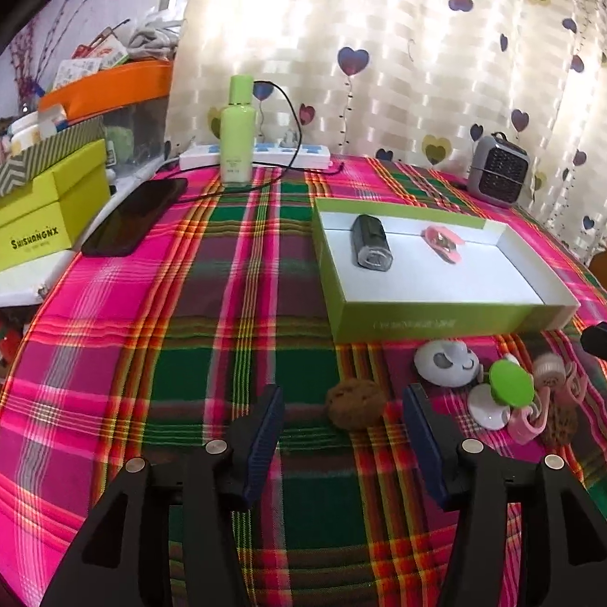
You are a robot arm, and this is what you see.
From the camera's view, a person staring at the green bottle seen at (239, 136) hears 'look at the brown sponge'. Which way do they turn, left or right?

right

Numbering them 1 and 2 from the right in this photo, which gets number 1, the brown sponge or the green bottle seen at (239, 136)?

the brown sponge

